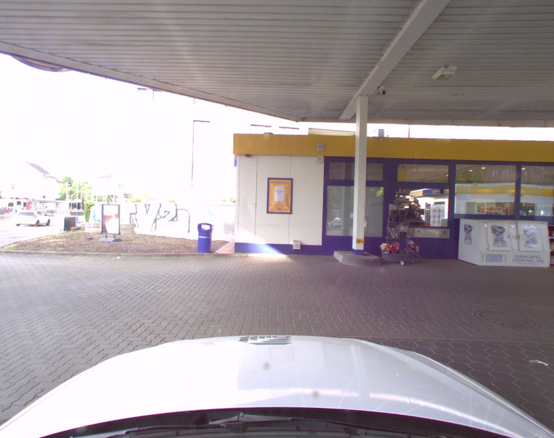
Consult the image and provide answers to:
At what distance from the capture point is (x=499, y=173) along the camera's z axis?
472 inches

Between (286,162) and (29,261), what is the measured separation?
27.1 ft

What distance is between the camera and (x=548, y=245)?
340 inches

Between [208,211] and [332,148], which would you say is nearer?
[332,148]

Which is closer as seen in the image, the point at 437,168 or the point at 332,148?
the point at 332,148

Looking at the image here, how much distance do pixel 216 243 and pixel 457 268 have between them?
901 centimetres

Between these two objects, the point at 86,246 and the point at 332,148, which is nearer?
the point at 332,148

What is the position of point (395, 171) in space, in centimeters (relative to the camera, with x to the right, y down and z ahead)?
(400, -161, 1089)

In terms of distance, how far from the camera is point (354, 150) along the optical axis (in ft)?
30.0

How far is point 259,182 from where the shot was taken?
9328mm

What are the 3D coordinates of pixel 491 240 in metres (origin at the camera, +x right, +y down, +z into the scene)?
(5.61, 0.54, 8.56)

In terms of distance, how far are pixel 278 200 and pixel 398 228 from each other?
3.54 meters

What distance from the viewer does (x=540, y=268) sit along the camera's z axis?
333 inches

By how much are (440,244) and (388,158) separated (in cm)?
293

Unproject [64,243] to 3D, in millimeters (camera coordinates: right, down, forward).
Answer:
(-8163, 939, 11603)

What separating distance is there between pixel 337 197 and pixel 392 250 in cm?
220

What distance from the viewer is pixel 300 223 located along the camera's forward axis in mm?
9375

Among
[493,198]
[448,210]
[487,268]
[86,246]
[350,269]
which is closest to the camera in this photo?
[350,269]

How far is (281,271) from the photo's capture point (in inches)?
287

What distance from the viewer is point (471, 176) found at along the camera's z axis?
12773mm

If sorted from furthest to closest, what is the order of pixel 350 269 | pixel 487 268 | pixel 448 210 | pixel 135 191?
1. pixel 135 191
2. pixel 448 210
3. pixel 487 268
4. pixel 350 269

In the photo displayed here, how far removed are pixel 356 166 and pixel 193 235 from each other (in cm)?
949

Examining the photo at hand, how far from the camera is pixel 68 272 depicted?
7536mm
